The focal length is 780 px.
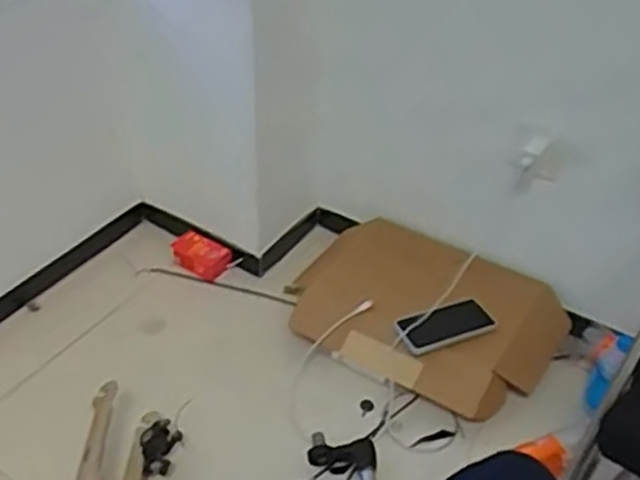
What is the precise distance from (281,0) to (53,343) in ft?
2.497

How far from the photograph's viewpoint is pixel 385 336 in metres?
1.301

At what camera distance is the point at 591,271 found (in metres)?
1.387

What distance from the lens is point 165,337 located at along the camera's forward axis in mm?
1413

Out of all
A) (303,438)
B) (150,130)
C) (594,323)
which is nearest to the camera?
(303,438)

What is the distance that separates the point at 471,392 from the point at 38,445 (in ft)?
2.313

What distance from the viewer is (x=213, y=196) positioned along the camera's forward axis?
171.3 cm

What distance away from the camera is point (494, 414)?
4.116ft

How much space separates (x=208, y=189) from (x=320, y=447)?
2.315 ft

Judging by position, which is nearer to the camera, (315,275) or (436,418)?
(436,418)

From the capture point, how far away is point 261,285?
4.878 feet

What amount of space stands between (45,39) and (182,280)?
0.507 meters

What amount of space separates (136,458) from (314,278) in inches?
17.53

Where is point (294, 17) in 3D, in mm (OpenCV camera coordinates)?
(-49, -436, 1529)

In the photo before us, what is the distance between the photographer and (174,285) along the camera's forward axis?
150.5 cm

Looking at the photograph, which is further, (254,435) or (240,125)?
(240,125)

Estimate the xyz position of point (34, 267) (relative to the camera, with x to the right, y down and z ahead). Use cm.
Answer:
(-53.0, 5.1, 144.9)

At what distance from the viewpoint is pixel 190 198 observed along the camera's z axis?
1.677 metres

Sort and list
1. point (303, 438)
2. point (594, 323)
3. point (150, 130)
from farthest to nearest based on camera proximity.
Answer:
1. point (150, 130)
2. point (594, 323)
3. point (303, 438)

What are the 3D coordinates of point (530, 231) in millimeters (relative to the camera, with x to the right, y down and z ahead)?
(369, -15, 1361)

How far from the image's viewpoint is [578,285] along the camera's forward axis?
1383 mm

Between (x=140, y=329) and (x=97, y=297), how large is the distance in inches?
4.59

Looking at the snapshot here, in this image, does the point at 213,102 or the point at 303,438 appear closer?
the point at 303,438
